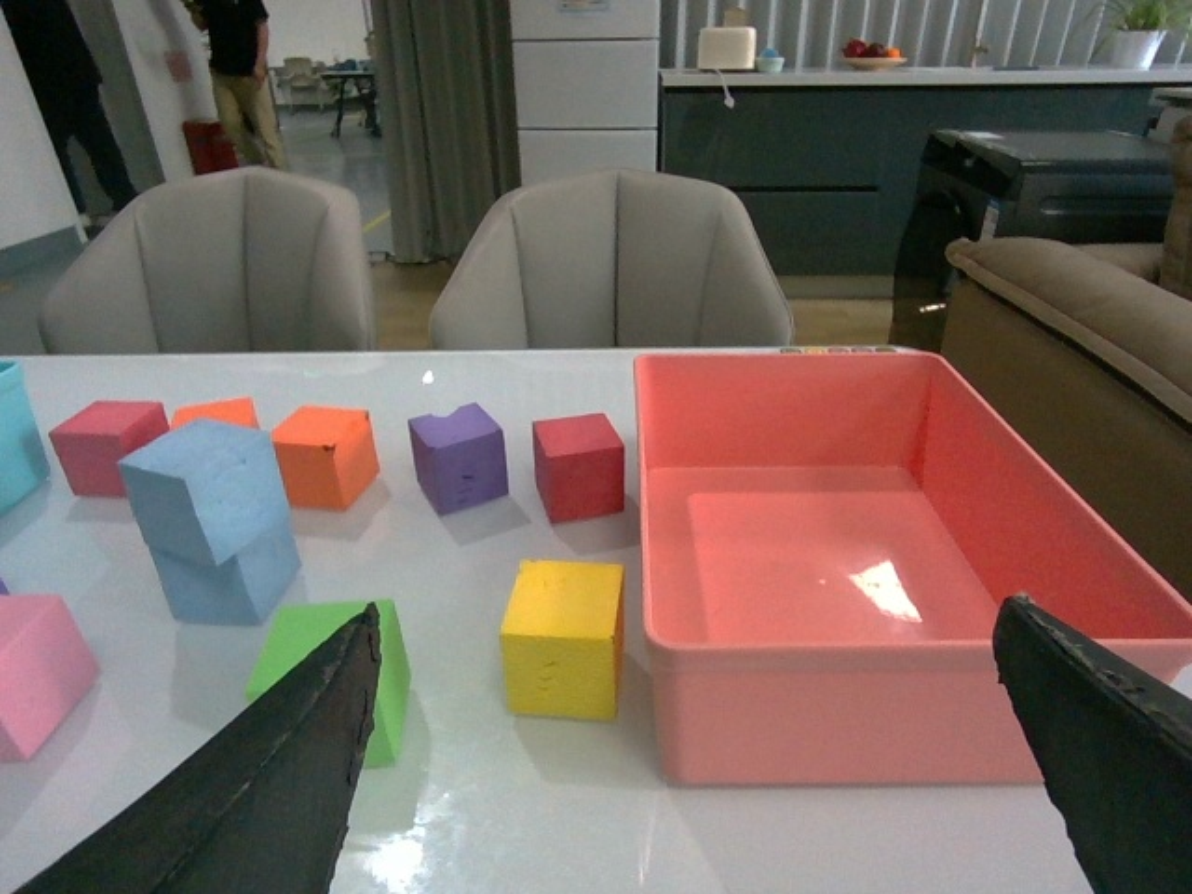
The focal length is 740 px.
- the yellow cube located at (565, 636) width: 6.2 centimeters
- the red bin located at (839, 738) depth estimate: 34.6 centimeters
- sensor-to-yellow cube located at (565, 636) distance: 38.1 centimeters
